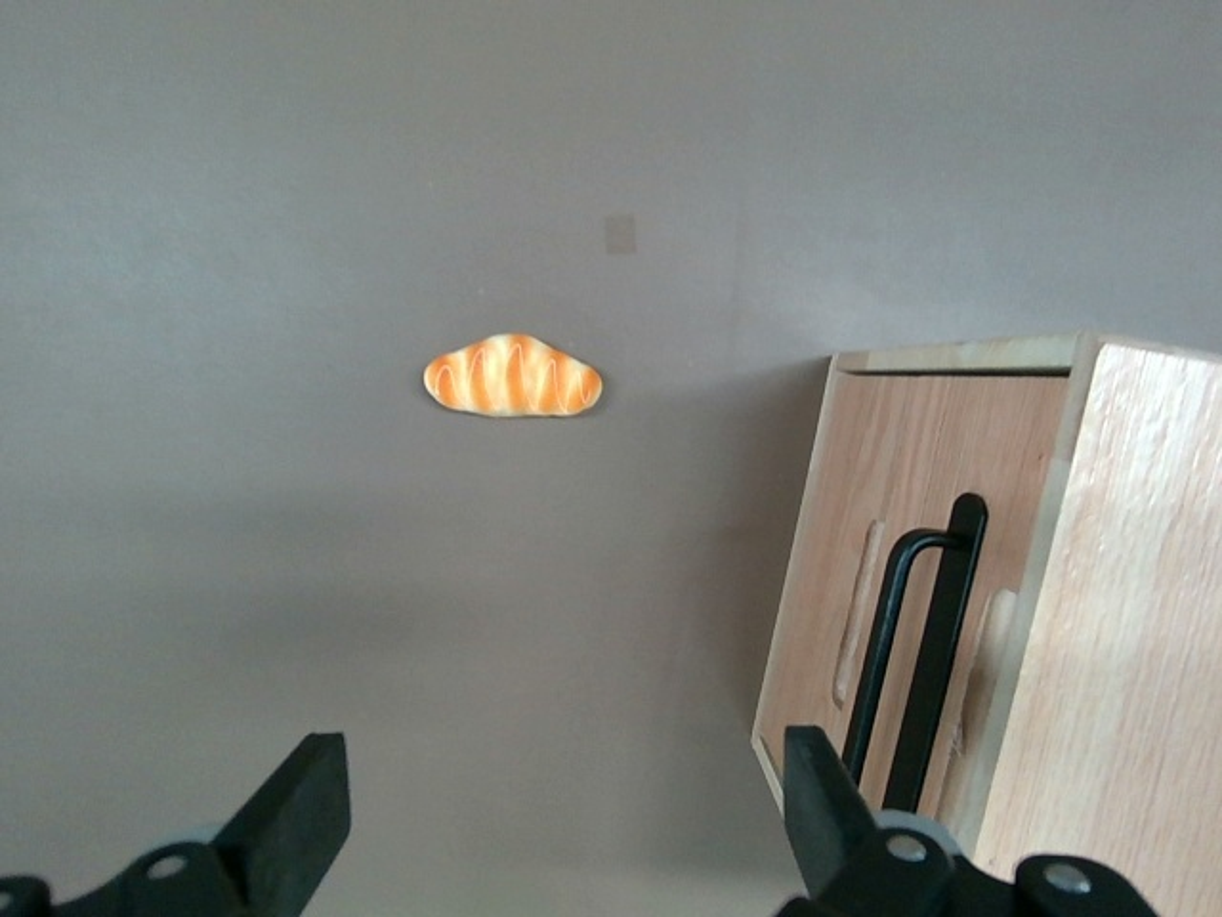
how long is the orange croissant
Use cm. roughly 13.0 cm
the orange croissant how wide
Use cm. roughly 6.1 cm
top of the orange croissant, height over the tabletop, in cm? roughly 3.7 cm
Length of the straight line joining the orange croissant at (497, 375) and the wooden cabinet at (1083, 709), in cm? roughly 41.5 cm
